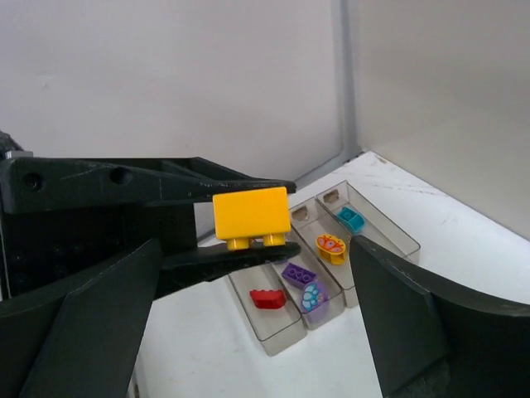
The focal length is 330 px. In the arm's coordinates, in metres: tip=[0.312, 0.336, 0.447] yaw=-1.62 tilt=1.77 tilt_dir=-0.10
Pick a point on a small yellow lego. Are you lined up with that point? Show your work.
Small yellow lego: pixel (247, 215)
Spot straight below the gripper: (255, 243)
Offset right in the picture ~ 0.000 m
Offset up in the picture ~ 0.007 m
Picture right, in the arm's axes = (cos(yaw), sin(yaw)) = (cos(-1.62), sin(-1.62)) = (-0.049, -0.999)
Picture up, in the arm's axes = (-sin(yaw), cos(yaw)) = (0.999, -0.049)
Move = offset right * picture right + offset up * picture up = 0.000 * (-0.049, -0.999) + 0.007 * (0.999, -0.049) = (0.007, 0.000) m
New position = tip + move = (0.312, 0.336) + (0.007, 0.000) = (0.319, 0.336) m
Length of the move = sqrt(0.007**2 + 0.000**2) = 0.007 m
Lined up (within 0.02 m)? 0.007 < 0.02, so yes
